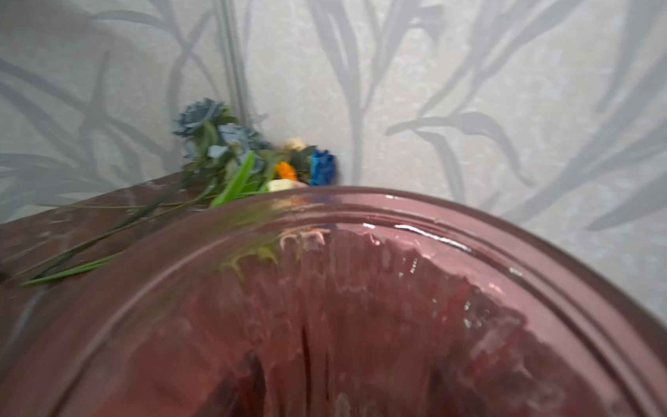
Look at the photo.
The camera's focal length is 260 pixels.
(1) Work out how far the surface at x=162, y=109 is from the camera's viewpoint.
Options: 117.4 cm | 224.2 cm | 32.2 cm | 61.5 cm
Solution: 61.5 cm
(2) What's the camera's distance to the surface at x=147, y=172?
Options: 31.0 cm | 63.6 cm
Solution: 63.6 cm
(3) Distance of the surface at x=554, y=49 from the lens?
Options: 96.4 cm | 49.8 cm | 13.3 cm | 25.7 cm
Solution: 25.7 cm
(4) Are the camera and the surface at x=417, y=52 separated by more than 20 cm?
Options: No | Yes
Solution: Yes
(5) closer one? the surface at x=159, y=135 / the surface at x=529, y=33
Options: the surface at x=159, y=135 | the surface at x=529, y=33
Solution: the surface at x=529, y=33
(6) I want to know how far the surface at x=417, y=52 is from the surface at x=27, y=226.
Options: 65.2 cm | 36.4 cm
Solution: 65.2 cm
(7) Given 86 cm, is the surface at x=27, y=226 nearer the camera than that?
Options: No | Yes
Solution: Yes
